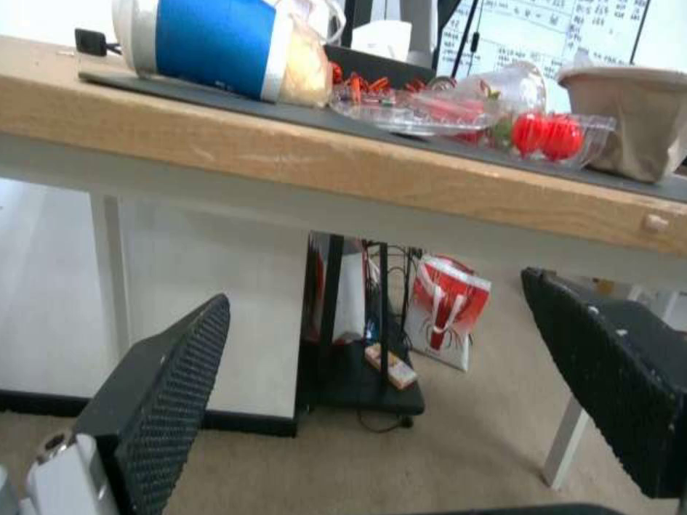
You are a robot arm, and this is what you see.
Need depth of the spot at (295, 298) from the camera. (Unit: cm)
92.2
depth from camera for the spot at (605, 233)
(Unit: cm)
21.1
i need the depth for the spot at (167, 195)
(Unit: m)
0.207
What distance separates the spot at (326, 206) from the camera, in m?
0.212
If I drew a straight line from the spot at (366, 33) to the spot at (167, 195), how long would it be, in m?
0.610
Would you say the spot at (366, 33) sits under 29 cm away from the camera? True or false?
False.
